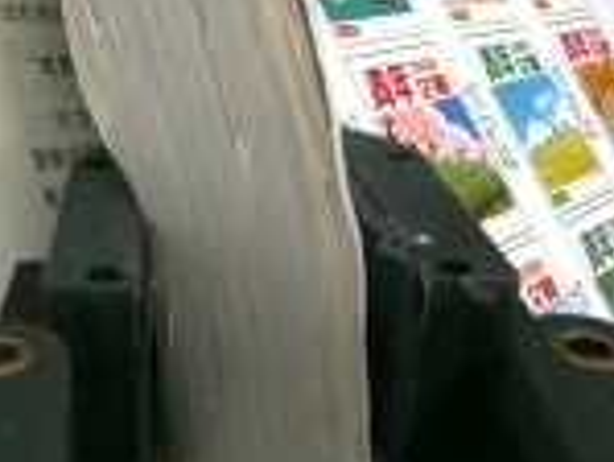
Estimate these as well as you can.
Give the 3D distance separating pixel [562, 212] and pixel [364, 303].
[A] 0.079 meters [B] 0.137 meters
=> B
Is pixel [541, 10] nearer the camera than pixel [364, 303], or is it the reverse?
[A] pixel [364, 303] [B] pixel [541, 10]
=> A
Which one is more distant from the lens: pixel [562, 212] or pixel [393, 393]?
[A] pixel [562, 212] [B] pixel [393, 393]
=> A
